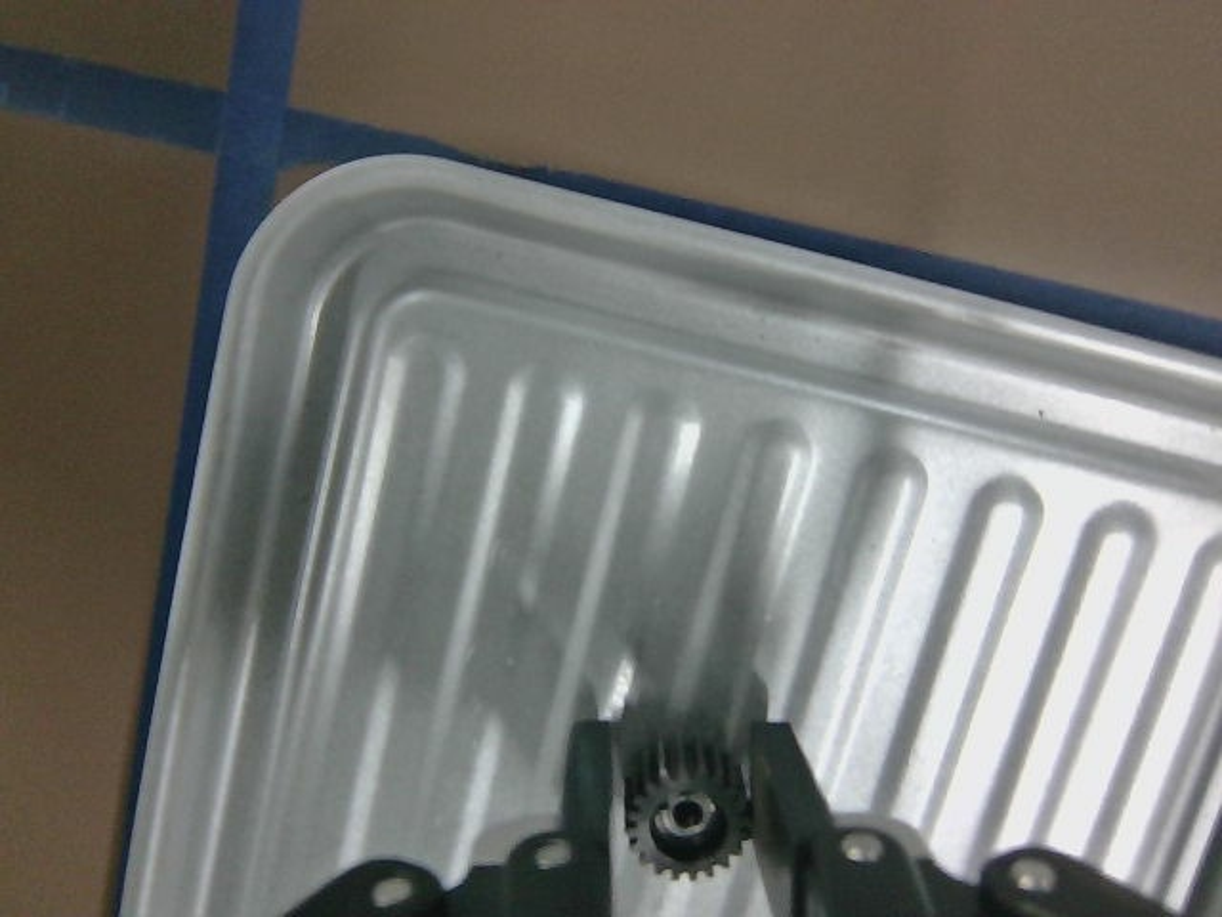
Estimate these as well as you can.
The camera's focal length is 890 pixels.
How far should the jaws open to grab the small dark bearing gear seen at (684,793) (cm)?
1.7 centimetres
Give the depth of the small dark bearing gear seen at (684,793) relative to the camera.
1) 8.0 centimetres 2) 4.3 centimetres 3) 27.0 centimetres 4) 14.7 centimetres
4) 14.7 centimetres
